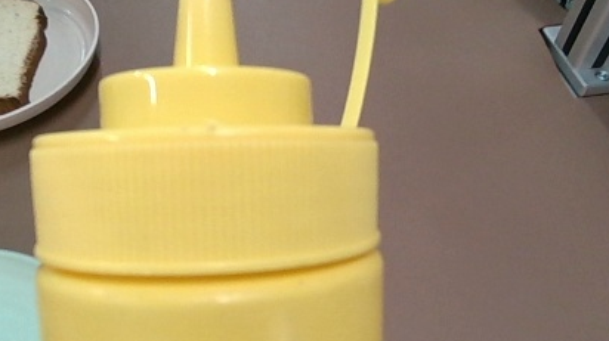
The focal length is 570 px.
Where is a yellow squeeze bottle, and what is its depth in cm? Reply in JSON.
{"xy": [210, 291], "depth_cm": 6.9}
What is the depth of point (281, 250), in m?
0.07
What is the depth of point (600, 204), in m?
0.39
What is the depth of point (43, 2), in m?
0.50
